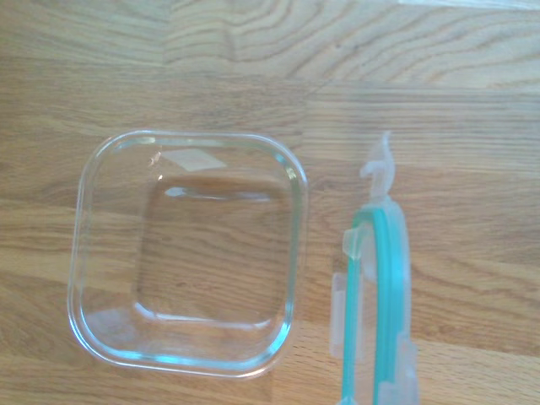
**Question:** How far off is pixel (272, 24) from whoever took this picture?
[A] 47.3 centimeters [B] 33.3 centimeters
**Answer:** [B] 33.3 centimeters

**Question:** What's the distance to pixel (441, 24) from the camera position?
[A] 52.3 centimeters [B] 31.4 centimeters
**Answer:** [B] 31.4 centimeters

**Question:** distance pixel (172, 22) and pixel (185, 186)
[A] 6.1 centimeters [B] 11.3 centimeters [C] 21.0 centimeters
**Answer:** [B] 11.3 centimeters

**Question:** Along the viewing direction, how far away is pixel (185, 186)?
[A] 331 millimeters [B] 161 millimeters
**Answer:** [A] 331 millimeters

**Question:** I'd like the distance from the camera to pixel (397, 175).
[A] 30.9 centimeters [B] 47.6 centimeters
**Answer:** [A] 30.9 centimeters

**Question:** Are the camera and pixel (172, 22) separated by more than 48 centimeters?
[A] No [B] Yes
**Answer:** [A] No

